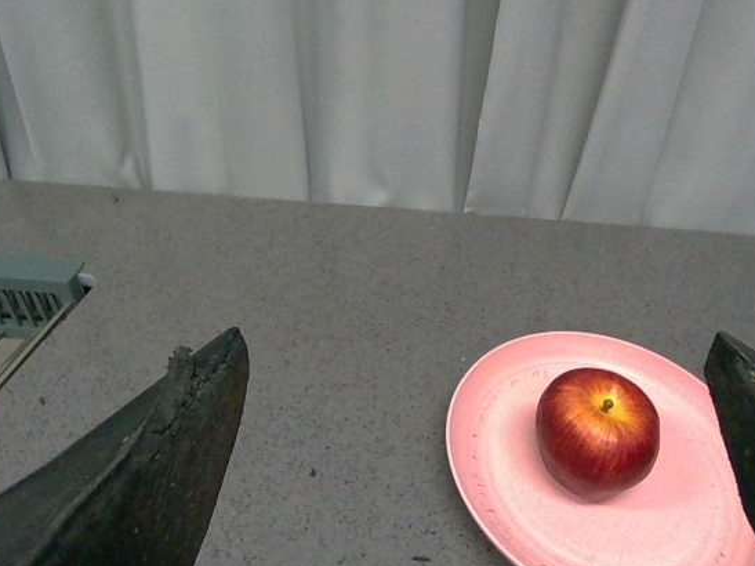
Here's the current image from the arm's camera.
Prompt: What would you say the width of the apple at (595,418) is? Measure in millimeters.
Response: 78 millimeters

